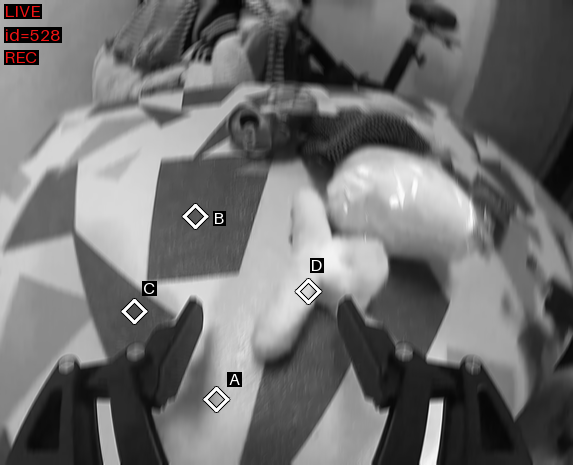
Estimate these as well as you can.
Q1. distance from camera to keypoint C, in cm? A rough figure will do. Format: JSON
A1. {"result_cm": 13}

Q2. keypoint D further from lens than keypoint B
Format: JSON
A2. {"result": false}

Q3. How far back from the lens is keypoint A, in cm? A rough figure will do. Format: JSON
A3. {"result_cm": 11}

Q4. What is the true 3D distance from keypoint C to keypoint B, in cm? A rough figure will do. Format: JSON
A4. {"result_cm": 9}

